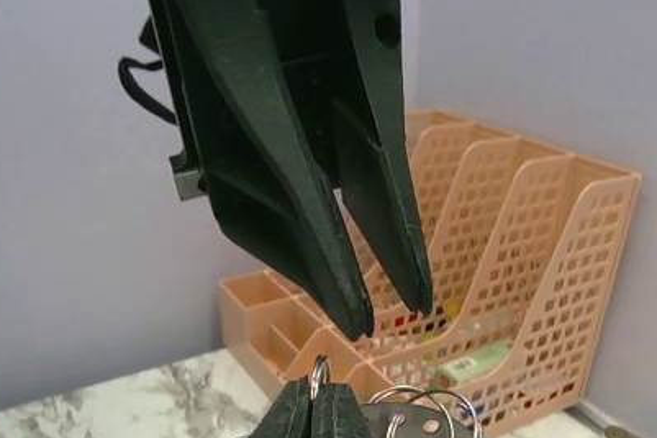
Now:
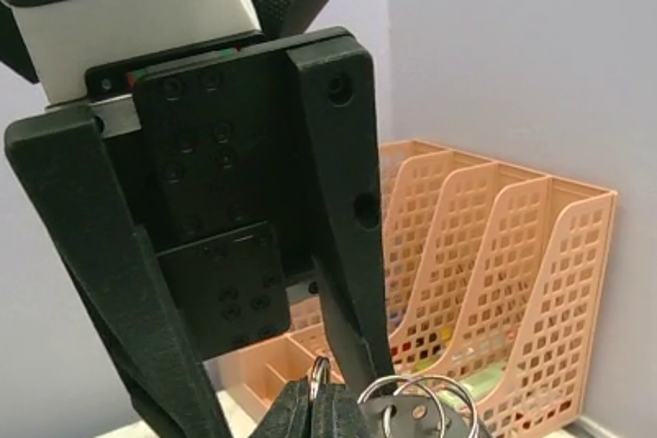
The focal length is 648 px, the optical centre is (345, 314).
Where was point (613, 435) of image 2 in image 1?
[614, 421]
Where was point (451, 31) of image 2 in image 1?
[483, 0]
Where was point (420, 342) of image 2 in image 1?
[426, 314]
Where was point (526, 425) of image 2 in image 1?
[527, 404]
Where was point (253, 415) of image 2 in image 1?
[253, 376]
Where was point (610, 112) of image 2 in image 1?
[641, 92]
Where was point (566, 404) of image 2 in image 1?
[568, 386]
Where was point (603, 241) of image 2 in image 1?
[622, 224]
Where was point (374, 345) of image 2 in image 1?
moved
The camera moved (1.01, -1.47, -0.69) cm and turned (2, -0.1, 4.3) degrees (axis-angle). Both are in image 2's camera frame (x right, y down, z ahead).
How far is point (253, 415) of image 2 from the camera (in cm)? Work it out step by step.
Same point in image 1: (253, 376)
Lens distortion: small
Without the rotation = (253, 376) rotated by (-2, 0.1, -4.3) degrees = (260, 406)
Parallax in y = 406 − 415 = -9 px, too small to triangulate
Depth ≈ 77.5 cm
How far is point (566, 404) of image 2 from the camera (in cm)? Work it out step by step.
Same point in image 1: (568, 386)
Lens distortion: small
Without the rotation = (568, 386) rotated by (-2, 0.1, -4.3) degrees = (576, 392)
Parallax in y = 392 − 404 = -12 px
Pixels from centre = 392 − 314 = 78 px
Depth = (focal length × move down − pixels from centre × move ahead) / parallax = (648 × (-1.47) − 78 × (-0.69)) / (-12) = (-952.56 − (-53.82)) / (-12) = -898.74 / (-12) = 74.9 cm
